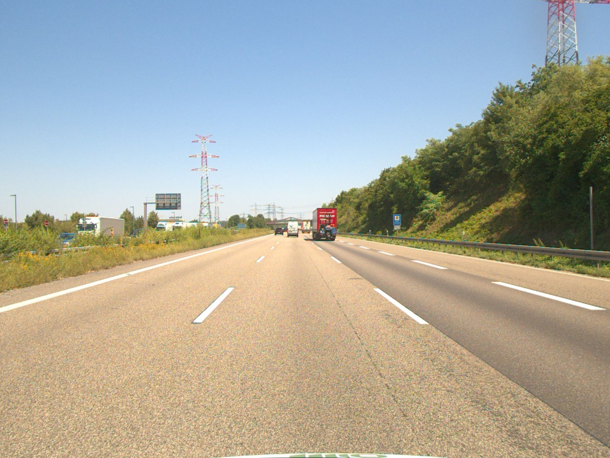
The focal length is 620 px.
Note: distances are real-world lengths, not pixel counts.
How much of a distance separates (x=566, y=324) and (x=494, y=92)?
5156cm

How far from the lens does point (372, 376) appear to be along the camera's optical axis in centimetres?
646

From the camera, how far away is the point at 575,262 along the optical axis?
77.1ft

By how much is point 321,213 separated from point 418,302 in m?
65.8

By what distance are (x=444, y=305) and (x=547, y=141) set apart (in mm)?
26701

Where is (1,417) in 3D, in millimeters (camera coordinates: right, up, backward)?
(-2451, -1448, -4986)

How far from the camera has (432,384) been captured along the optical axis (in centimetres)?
612

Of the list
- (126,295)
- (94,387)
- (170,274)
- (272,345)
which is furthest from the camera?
(170,274)

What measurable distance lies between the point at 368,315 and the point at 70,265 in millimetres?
12084

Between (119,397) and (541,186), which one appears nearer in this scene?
(119,397)

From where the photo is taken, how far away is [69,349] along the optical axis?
7.73 m

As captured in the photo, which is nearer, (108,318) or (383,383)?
(383,383)

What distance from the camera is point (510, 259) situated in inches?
1127

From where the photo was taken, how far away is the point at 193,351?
25.3ft

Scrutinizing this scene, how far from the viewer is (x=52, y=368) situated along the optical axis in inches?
262

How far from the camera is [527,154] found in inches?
1510

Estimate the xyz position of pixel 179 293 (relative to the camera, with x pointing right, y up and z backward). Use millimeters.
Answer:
(-2902, -1425, -14271)

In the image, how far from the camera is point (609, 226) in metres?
29.3

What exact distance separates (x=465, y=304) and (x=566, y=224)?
82.0 ft

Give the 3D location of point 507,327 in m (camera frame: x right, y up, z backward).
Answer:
(3.20, -1.48, -9.72)

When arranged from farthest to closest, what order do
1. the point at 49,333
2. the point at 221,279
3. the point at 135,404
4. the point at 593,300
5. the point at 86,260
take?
the point at 86,260, the point at 221,279, the point at 593,300, the point at 49,333, the point at 135,404

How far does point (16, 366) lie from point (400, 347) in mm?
4585
